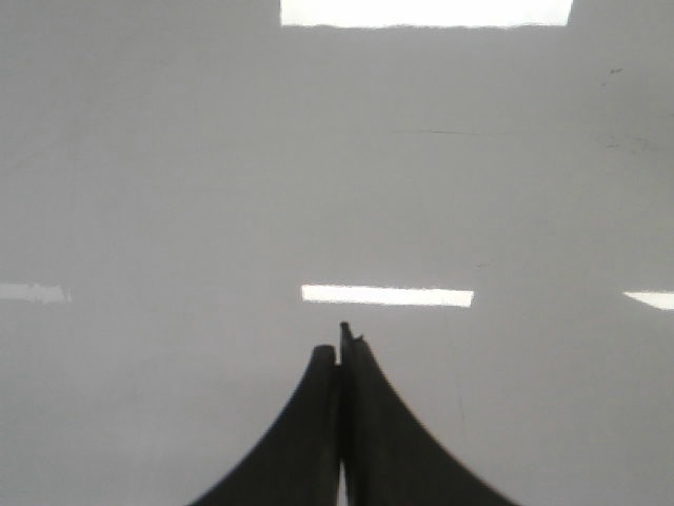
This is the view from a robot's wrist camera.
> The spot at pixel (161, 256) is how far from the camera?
Roughly 37.3 cm
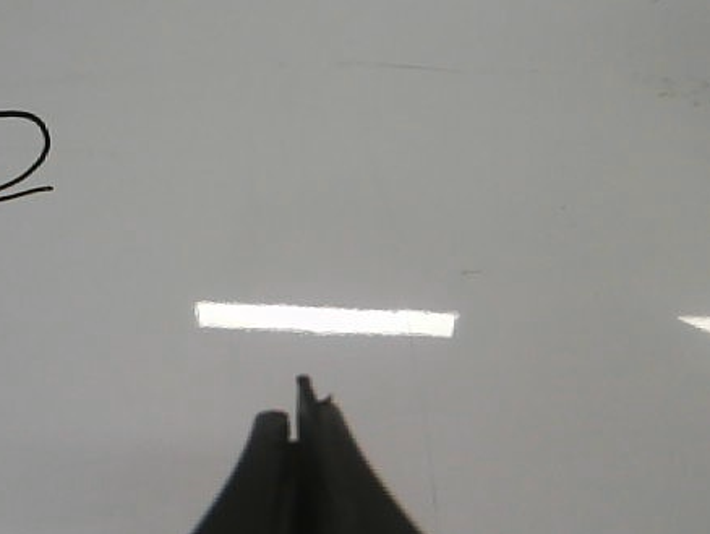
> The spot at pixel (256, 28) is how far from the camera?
Roughly 38.1 cm
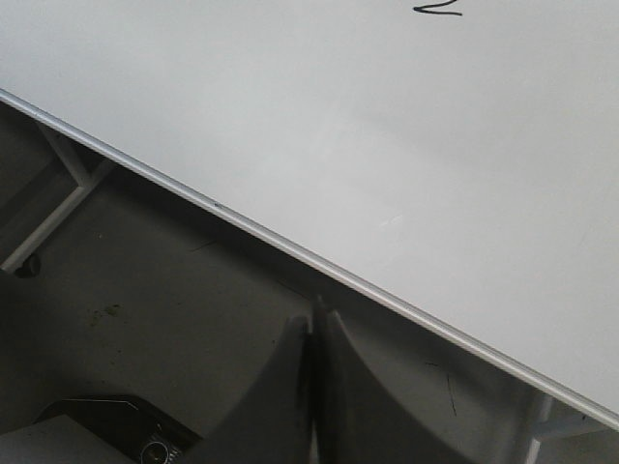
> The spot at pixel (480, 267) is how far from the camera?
Roughly 46.1 cm
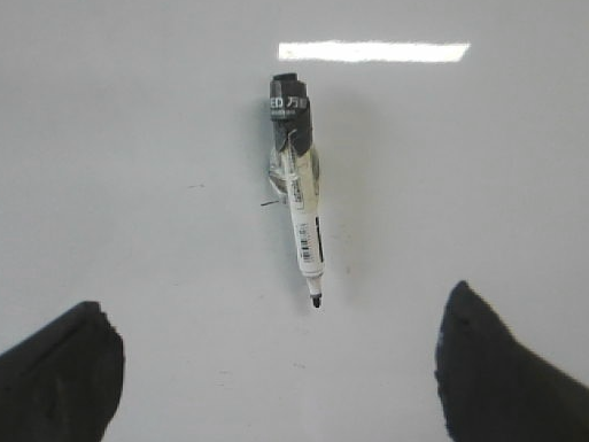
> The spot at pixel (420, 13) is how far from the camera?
Roughly 32.0 cm
